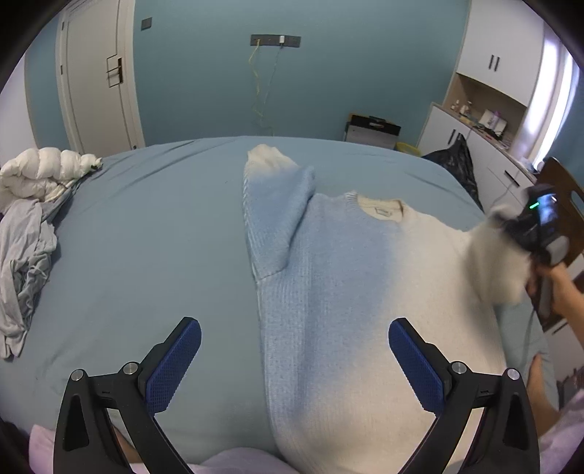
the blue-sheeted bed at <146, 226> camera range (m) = 0.49
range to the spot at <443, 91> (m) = 1.47
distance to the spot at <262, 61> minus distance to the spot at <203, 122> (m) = -0.30
